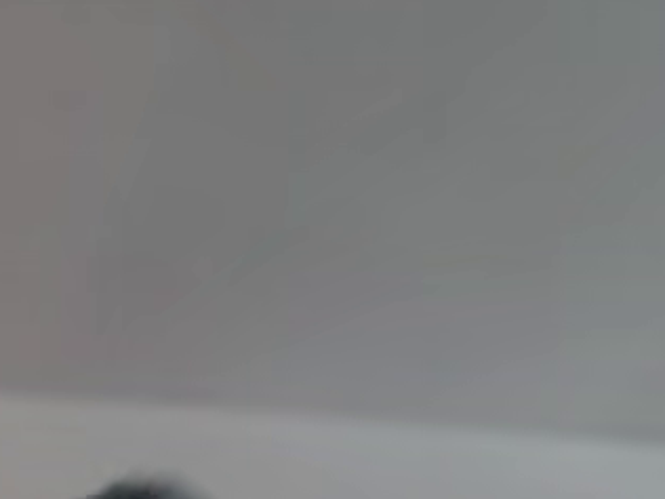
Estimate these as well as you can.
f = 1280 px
Could you estimate how far pixel (369, 165) is from the camera? In m, please. Answer in a sentence. Answer: I'd say 0.476 meters.
What depth does the camera see pixel (392, 70) at? In m, please. Answer in a sentence. Answer: The depth is 0.462 meters.
How far is pixel (506, 310) from me, looking through this camera? In m, please. Tell me briefly. Answer: About 0.544 meters.
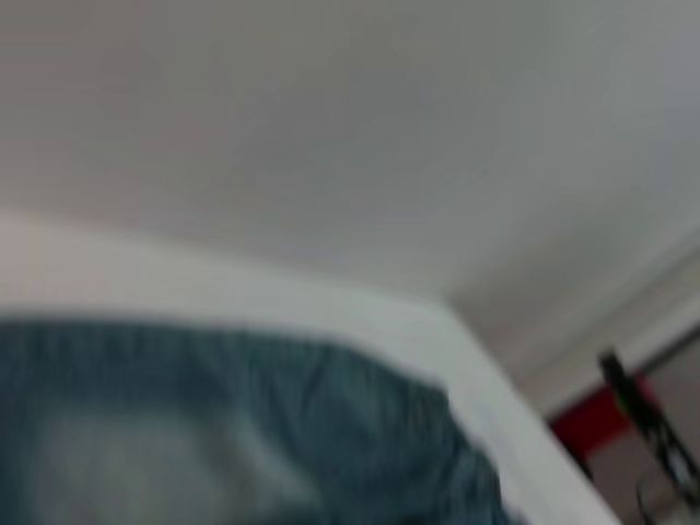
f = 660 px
Could you estimate how far pixel (67, 488) is from the camera? In m, please. Answer in a sentence. Answer: I'd say 0.283 meters.
What depth does the camera see the table @ (329, 313) at? In m, please. Answer in a sentence. Answer: The depth is 0.612 meters.
How far is the shorts @ (219, 439) from me, looking through this camera? In m, please. Tell me briefly. Answer: About 0.369 meters.
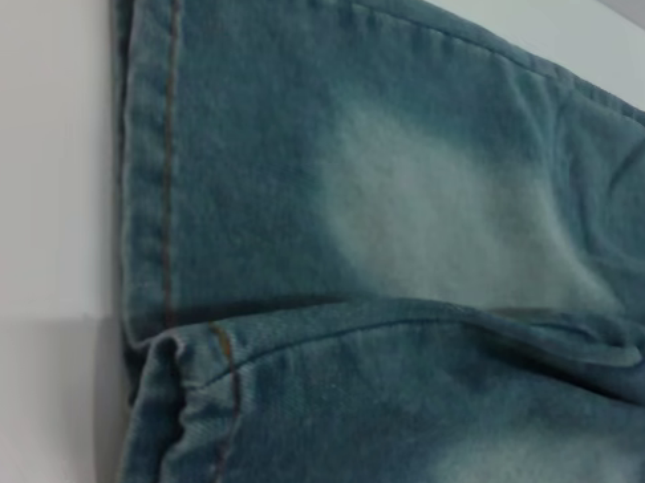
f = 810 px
Could you estimate how far pixel (600, 109) is from the camera? In m, please. Answer in a sentence. Answer: I'd say 0.434 meters.
What depth does the camera see pixel (262, 214) at? In m, please. Answer in a sentence. Answer: The depth is 0.245 meters.
How far is pixel (416, 358) from me, looking through this camera? In m, please. Tell me briefly. Answer: About 0.233 meters.
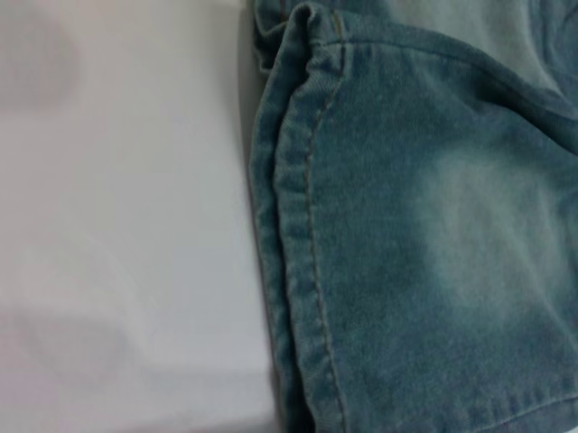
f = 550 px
Could you estimate how far the stitched hem @ (303, 271) is from the camera? In m, please. Answer in a sentence. Answer: I'd say 0.196 meters.
What depth does the camera see pixel (145, 384) at? In m, please. Answer in a sentence. Answer: The depth is 0.155 meters.
How far is pixel (322, 148) from me, looking through this camera? In m, please. Tell me briefly. Answer: About 0.200 meters.
